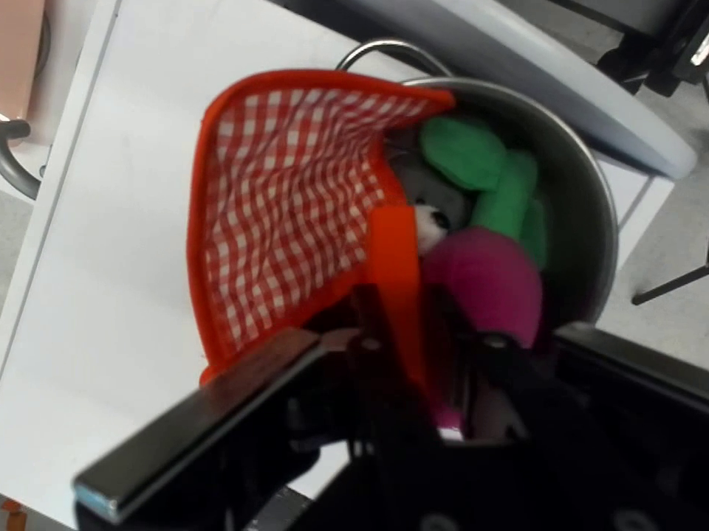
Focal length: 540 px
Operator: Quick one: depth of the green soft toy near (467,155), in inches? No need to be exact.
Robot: About 8 in.
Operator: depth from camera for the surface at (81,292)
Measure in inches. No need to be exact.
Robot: About 11 in.
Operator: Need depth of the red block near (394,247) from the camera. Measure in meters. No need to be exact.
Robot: About 0.18 m.
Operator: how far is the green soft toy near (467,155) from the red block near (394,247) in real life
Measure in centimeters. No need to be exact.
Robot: About 6 cm.
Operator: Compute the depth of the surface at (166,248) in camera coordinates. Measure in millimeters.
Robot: About 258 mm.
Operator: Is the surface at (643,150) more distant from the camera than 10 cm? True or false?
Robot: True.
